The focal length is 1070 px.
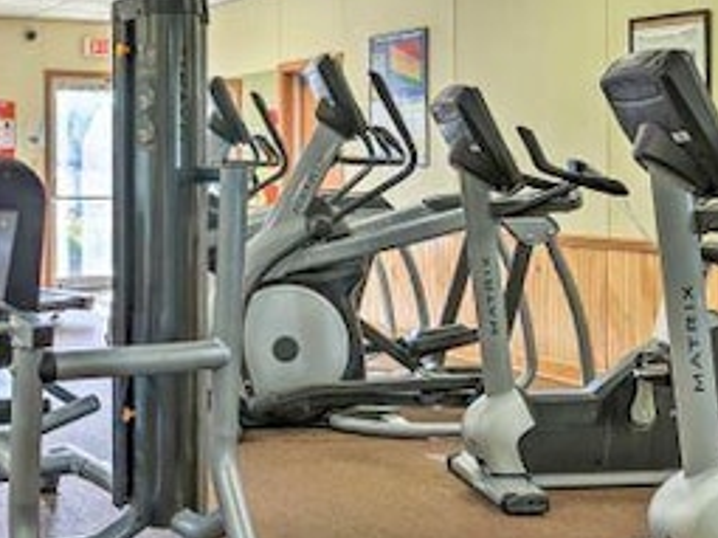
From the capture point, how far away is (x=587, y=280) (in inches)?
258

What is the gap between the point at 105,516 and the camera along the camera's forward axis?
11.9 feet

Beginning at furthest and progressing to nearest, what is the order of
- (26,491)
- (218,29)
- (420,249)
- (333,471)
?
(218,29), (420,249), (333,471), (26,491)

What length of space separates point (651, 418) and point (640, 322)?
1799mm

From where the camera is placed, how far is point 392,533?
369 centimetres

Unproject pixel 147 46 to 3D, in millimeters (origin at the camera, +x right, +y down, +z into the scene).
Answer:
(-580, -615, 2875)

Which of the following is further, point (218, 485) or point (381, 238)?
point (381, 238)

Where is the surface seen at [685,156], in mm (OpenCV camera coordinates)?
(820, -299, 2943)

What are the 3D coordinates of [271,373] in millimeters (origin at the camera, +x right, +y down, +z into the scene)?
(-413, 477, 5011)

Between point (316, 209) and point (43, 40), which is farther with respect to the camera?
point (43, 40)

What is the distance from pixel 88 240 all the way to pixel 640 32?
6243mm

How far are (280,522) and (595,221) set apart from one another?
345 cm

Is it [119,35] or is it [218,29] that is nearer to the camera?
[119,35]

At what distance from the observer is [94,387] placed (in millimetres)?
5686

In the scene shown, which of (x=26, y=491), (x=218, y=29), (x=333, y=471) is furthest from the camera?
(x=218, y=29)

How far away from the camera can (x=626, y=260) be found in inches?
248

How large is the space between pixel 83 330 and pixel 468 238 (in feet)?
14.0

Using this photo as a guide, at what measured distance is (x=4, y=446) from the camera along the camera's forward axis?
111 inches

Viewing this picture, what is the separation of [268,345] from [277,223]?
0.56 metres

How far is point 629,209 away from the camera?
6313 millimetres

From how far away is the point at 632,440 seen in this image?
4.46m

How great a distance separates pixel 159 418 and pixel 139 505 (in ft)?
0.86

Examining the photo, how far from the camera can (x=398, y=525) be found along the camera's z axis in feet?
12.4
